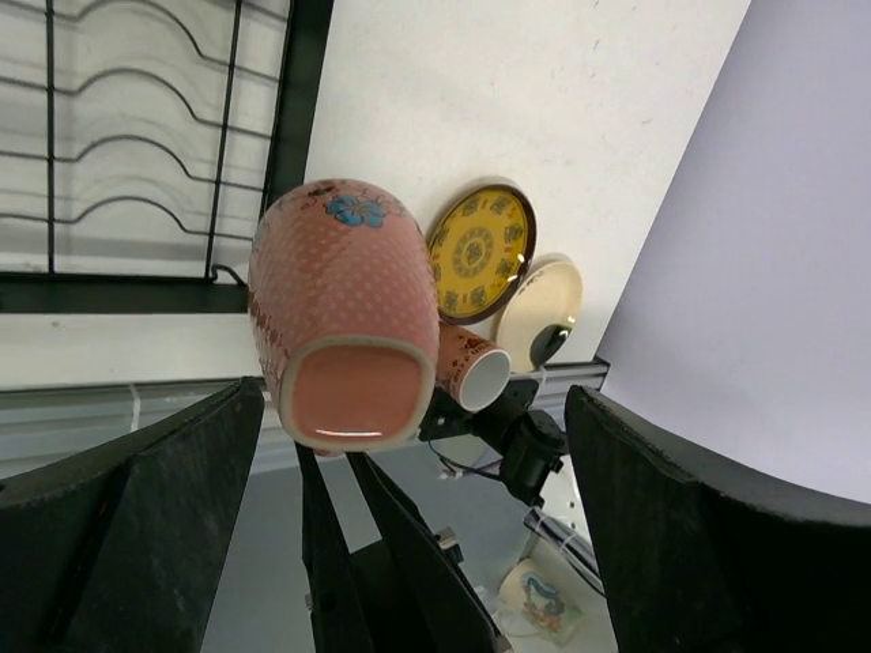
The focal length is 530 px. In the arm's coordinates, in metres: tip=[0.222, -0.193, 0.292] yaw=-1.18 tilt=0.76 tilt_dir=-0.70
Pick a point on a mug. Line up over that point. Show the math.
Mug: at (343, 312)
Going straight down, the gripper lands at: (384, 370)
Offset right in the image ~ -0.006 m
Offset up in the image ~ 0.018 m
Image right, in the arm's axes = (cos(yaw), sin(yaw)) = (cos(-1.18), sin(-1.18)) = (0.381, -0.925)
Image up, in the arm's axes = (-sin(yaw), cos(yaw)) = (0.925, 0.381)
Move = offset right * image right + offset up * image up = -0.006 * (0.381, -0.925) + 0.018 * (0.925, 0.381) = (0.014, 0.012) m
New position = tip + move = (0.222, -0.193) + (0.014, 0.012) = (0.236, -0.181) m
Distance to move = sqrt(0.014**2 + 0.012**2) = 0.018 m
Lined up already (within 0.02 m)? 0.018 < 0.02, so yes
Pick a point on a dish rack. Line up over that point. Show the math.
Dish rack: at (155, 116)
Going straight down, the gripper lands at: (384, 370)
Offset right in the image ~ 0.017 m (measured parallel to the ground, though from here the point appears left of the landing spot)
Offset up in the image ~ 0.033 m
Image right, in the arm's axes = (cos(yaw), sin(yaw)) = (cos(-1.18), sin(-1.18)) = (0.381, -0.925)
Image up, in the arm's axes = (-sin(yaw), cos(yaw)) = (0.925, 0.381)
Move = offset right * image right + offset up * image up = 0.017 * (0.381, -0.925) + 0.033 * (0.925, 0.381) = (0.037, -0.003) m
New position = tip + move = (0.222, -0.193) + (0.037, -0.003) = (0.259, -0.196) m
Distance to move = sqrt(0.037**2 + (-0.003)**2) = 0.037 m
Lined up already (within 0.02 m)? 0.037 >= 0.02, so no
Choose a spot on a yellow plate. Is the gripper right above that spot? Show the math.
Yellow plate: at (482, 244)
Going straight down, the gripper lands at: (384, 370)
Offset right in the image ~ 0.298 m
Offset up in the image ~ -0.124 m (measured parallel to the ground, though from here the point appears above the landing spot)
Image right, in the arm's axes = (cos(yaw), sin(yaw)) = (cos(-1.18), sin(-1.18)) = (0.381, -0.925)
Image up, in the arm's axes = (-sin(yaw), cos(yaw)) = (0.925, 0.381)
Move = offset right * image right + offset up * image up = 0.298 * (0.381, -0.925) + (-0.124) * (0.925, 0.381) = (-0.001, -0.323) m
New position = tip + move = (0.222, -0.193) + (-0.001, -0.323) = (0.221, -0.516) m
Distance to move = sqrt((-0.001)**2 + (-0.323)**2) = 0.323 m
Lined up (within 0.02 m)? 0.323 >= 0.02, so no
